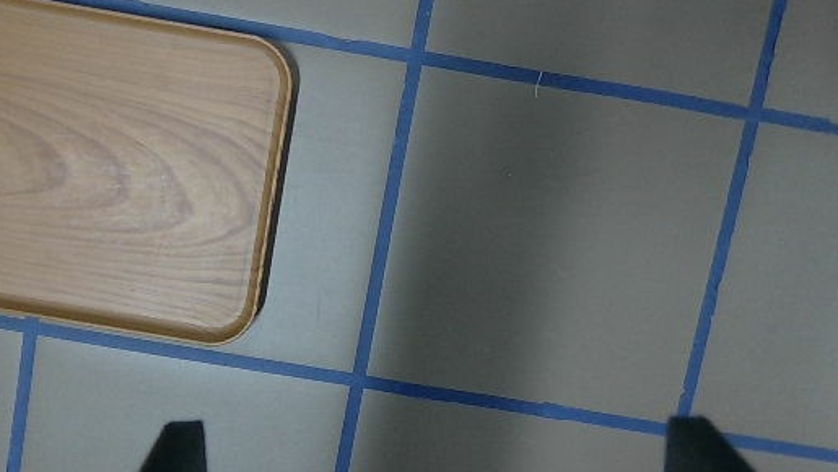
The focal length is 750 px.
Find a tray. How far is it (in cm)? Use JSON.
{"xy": [59, 161], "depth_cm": 53.3}
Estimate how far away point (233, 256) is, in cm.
54.1
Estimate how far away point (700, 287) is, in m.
0.546
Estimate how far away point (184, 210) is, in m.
0.537
